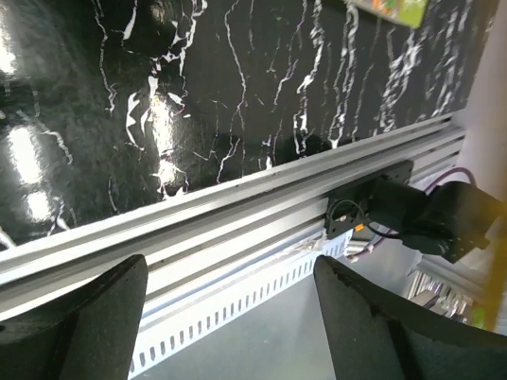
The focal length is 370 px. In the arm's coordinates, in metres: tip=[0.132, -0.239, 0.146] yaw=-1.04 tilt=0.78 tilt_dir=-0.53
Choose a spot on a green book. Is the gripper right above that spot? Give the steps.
Green book: pixel (399, 5)
Where the gripper would land: (93, 163)
Error right in the image ≈ 0.304 m
Error up in the image ≈ 0.097 m
Image right, in the arm's axes = (cos(yaw), sin(yaw)) = (cos(-1.04), sin(-1.04)) = (0.506, -0.862)
Image up, in the arm's axes = (-sin(yaw), cos(yaw)) = (0.862, 0.506)
Move = error right * image right + error up * image up = 0.304 * (0.506, -0.862) + 0.097 * (0.862, 0.506) = (0.237, -0.213) m
Goal = tip + move = (0.132, -0.239) + (0.237, -0.213) = (0.369, -0.452) m
Length of the move = sqrt(0.237^2 + (-0.213)^2) = 0.319 m
Lined up (within 0.02 m)? 0.319 >= 0.02, so no
